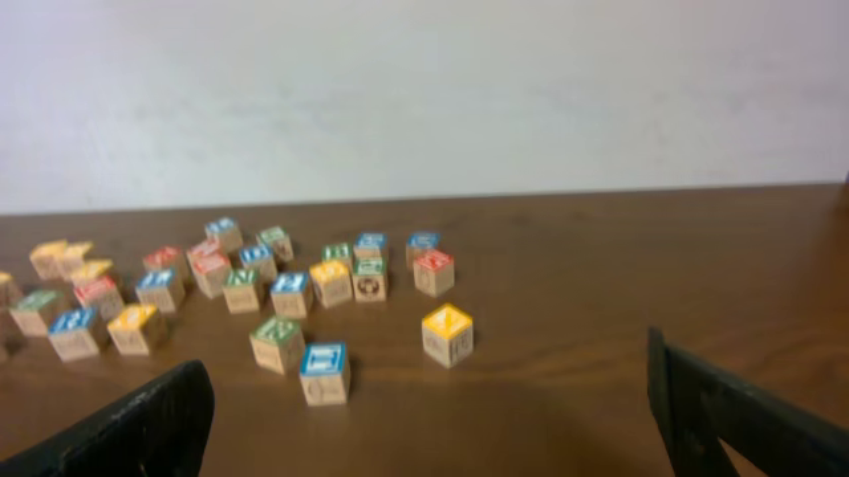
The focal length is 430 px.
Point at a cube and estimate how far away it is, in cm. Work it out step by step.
Location: (325, 369)
Opposite edges: (325, 343), (325, 404)
Size in the image = 404 − 343 = 61 px
True size ≈ 4.4 cm
Depth = focal length × true size ÷ size in the image = 430 × 4.4 ÷ 61 = 31.0 cm
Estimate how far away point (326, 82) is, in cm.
56.4
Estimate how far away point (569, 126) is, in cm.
58.2
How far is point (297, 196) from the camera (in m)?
0.644
